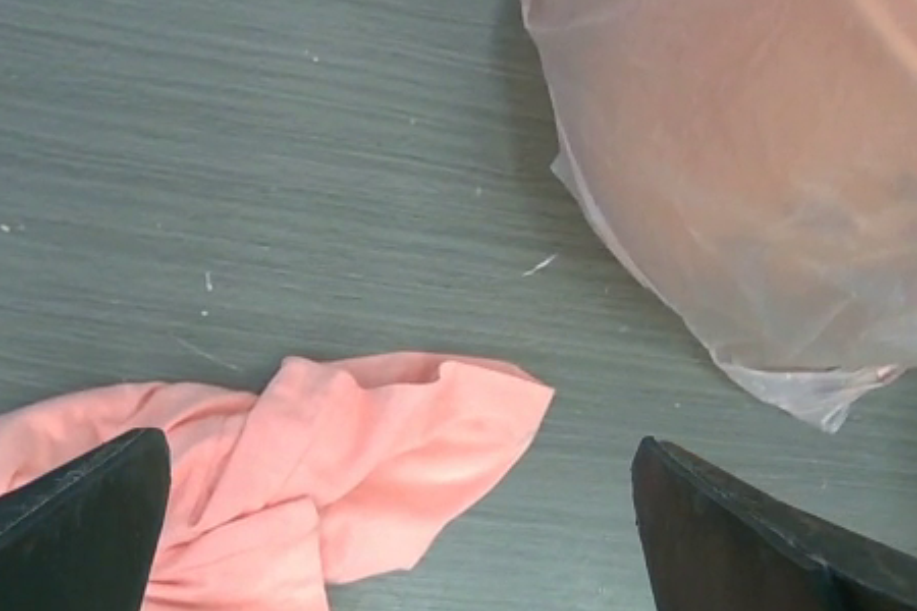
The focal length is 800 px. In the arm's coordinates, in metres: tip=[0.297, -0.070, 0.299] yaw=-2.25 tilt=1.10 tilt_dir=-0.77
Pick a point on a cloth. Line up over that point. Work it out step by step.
Cloth: pixel (298, 538)
Where the gripper would land: (312, 495)
Gap right in the image: about -0.006 m
Gap up in the image: about -0.021 m
Image right, in the arm's axes = (cos(yaw), sin(yaw)) = (cos(-2.25), sin(-2.25)) = (-0.628, -0.778)
Image up, in the arm's axes = (-sin(yaw), cos(yaw)) = (0.778, -0.628)
Move = gap right * image right + gap up * image up = -0.006 * (-0.628, -0.778) + (-0.021) * (0.778, -0.628) = (-0.013, 0.018) m
New position = tip + move = (0.297, -0.070) + (-0.013, 0.018) = (0.284, -0.052) m
Distance to move = sqrt((-0.013)^2 + 0.018^2) = 0.022 m
Lined up before moving (within 0.02 m)? 0.022 >= 0.02, so no
